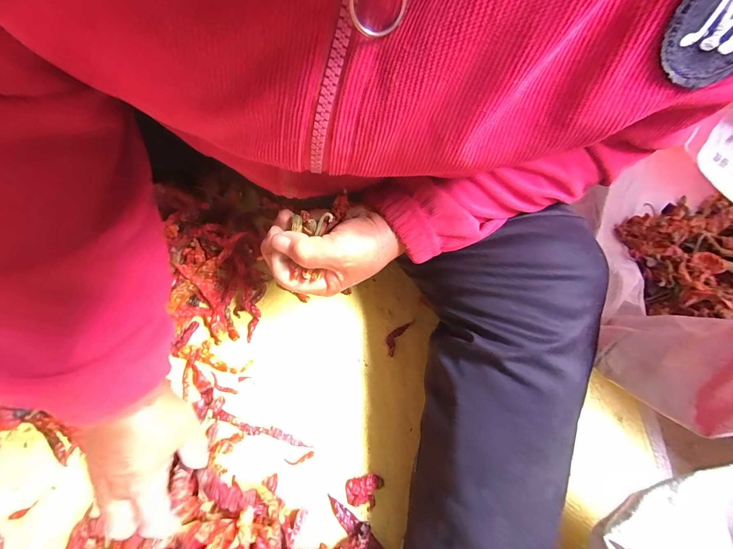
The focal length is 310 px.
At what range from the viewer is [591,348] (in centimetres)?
23.6

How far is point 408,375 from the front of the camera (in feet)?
1.101

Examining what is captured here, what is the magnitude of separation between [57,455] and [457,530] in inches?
14.49

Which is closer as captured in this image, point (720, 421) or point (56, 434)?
point (720, 421)

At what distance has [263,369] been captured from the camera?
33.7 centimetres

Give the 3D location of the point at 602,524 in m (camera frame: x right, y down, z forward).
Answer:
(0.175, 0.186, 0.229)

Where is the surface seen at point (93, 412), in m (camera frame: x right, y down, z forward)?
(-0.172, 0.087, 0.194)

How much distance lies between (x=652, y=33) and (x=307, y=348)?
340mm

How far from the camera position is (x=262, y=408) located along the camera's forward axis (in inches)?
12.53

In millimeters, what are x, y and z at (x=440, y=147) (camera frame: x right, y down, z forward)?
(33, -57, 138)

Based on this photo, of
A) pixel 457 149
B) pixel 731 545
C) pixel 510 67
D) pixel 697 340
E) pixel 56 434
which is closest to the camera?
pixel 510 67

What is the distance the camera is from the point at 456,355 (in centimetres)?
24.4

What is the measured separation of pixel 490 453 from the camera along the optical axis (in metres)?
0.215

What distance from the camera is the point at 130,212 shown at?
20.8 centimetres

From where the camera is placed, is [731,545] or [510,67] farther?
[731,545]

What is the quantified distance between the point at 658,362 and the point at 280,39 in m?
0.328

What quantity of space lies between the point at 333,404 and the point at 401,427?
7.5cm

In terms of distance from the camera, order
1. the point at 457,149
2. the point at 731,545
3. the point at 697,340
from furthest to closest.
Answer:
the point at 697,340 → the point at 731,545 → the point at 457,149

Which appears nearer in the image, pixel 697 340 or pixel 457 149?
pixel 457 149

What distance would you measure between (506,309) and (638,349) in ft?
0.418

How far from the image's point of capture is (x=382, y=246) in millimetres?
223

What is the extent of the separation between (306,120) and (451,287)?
17.3cm

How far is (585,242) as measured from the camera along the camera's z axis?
0.236 metres
